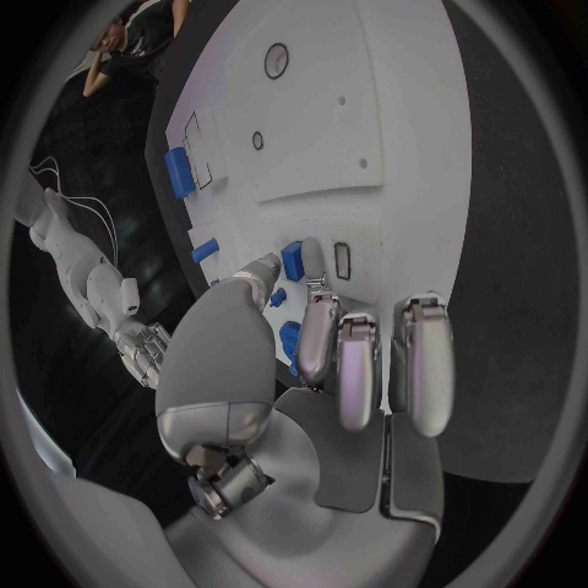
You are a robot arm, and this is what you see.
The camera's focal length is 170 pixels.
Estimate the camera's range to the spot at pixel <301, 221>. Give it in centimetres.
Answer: 12.1cm.
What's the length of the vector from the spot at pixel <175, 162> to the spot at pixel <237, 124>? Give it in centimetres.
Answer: 12.7cm.
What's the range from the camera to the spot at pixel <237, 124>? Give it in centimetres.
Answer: 11.4cm.
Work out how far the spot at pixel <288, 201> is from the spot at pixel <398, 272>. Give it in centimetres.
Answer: 9.5cm.
